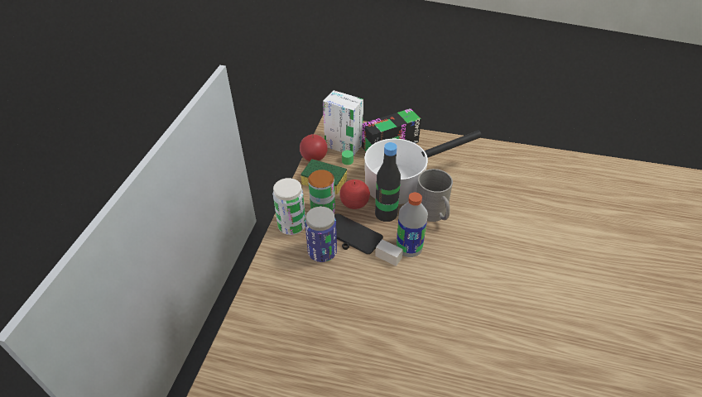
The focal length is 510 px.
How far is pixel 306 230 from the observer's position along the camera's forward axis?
3.908ft

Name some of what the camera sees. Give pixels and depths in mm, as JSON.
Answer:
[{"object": "mug", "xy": [434, 198], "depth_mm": 1287}, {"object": "pot", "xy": [406, 162], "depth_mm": 1485}, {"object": "block", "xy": [389, 252], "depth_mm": 1229}, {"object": "box", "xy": [391, 128], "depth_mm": 1485}]

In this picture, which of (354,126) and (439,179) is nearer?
(439,179)

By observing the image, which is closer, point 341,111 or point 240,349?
point 240,349

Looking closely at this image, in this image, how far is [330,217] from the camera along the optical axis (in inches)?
46.51

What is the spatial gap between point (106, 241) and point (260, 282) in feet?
1.23

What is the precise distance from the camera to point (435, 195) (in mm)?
1279

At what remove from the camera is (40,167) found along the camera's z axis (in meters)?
2.43

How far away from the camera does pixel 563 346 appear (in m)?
1.09

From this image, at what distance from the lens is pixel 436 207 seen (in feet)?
4.29

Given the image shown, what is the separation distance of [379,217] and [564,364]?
0.55 meters

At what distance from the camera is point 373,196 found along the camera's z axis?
140.6 centimetres

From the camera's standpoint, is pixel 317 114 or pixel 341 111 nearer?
pixel 341 111

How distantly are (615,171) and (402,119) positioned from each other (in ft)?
2.08

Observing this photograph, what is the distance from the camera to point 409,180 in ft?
4.38

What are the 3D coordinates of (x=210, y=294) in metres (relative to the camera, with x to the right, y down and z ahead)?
(-0.507, 0.348, 1.848)

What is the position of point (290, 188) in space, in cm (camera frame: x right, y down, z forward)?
(-14.7, -2.3, 123.5)

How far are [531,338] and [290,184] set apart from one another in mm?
652
